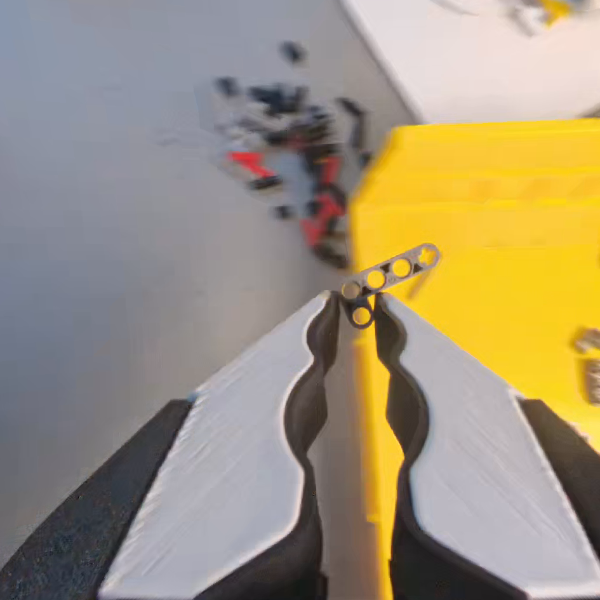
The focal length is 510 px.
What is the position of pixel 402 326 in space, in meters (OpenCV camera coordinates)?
(0.025, 0.007, 0.116)

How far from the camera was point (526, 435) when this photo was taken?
0.08m

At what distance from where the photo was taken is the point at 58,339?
280mm

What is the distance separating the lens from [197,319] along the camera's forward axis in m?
0.28

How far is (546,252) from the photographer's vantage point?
269mm

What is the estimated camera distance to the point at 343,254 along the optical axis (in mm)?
279

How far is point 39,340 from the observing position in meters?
0.28

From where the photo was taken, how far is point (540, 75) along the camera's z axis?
29.0cm

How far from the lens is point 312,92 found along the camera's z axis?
0.30 m

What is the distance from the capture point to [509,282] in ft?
0.88
